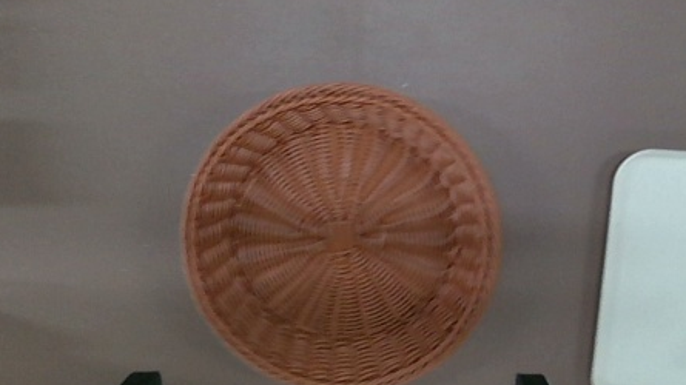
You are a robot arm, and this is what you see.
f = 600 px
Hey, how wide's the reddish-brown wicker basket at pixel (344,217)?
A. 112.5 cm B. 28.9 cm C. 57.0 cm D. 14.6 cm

B

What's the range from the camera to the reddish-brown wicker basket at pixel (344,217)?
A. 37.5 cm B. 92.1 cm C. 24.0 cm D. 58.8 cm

D

